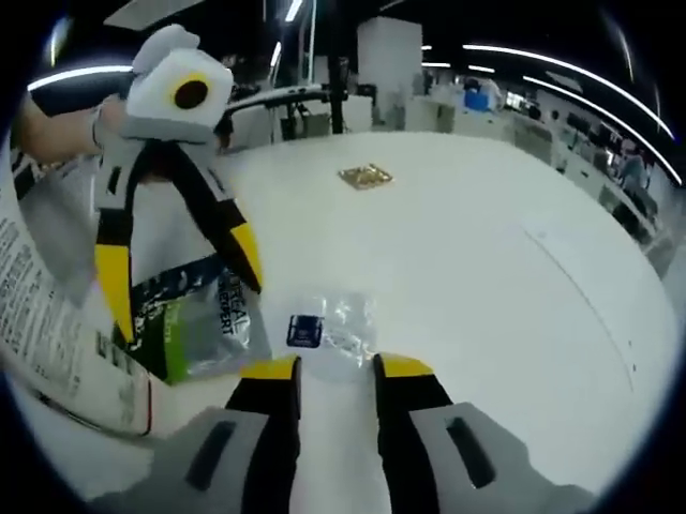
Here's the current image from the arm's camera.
As for the spot at (211, 269) and the dark blue square at (304, 331), the farther away is the spot at (211, 269).
The spot at (461, 375) has a depth from the camera of eleven centimetres.
Relative to the camera, the spot at (361, 79) sits at a depth of three hundred three centimetres.
Looking at the spot at (312, 324) and the spot at (342, 413), the camera sits closer to the spot at (342, 413).
The spot at (489, 297) has a depth from the camera of fifteen centimetres.
Measured from the camera, the spot at (413, 78) is two hundred eighty-four centimetres away.
From the spot at (489, 297) to the dark blue square at (304, 331) it is fourteen centimetres.
